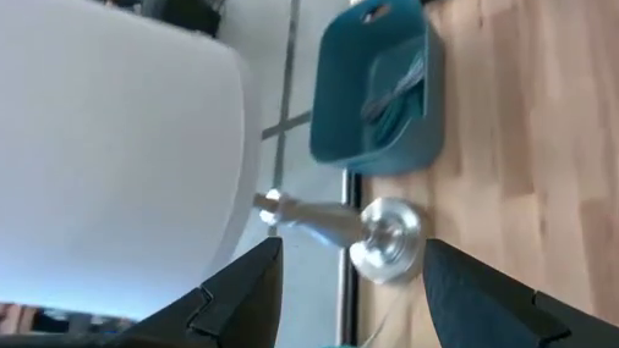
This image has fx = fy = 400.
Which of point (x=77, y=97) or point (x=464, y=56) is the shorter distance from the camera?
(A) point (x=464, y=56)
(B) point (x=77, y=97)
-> B
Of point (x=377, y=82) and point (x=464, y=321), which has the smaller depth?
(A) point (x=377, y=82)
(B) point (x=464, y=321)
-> B
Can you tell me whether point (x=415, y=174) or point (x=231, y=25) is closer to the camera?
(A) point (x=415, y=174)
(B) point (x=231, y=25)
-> A
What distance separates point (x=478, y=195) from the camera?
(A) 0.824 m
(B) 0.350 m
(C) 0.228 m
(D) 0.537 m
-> D
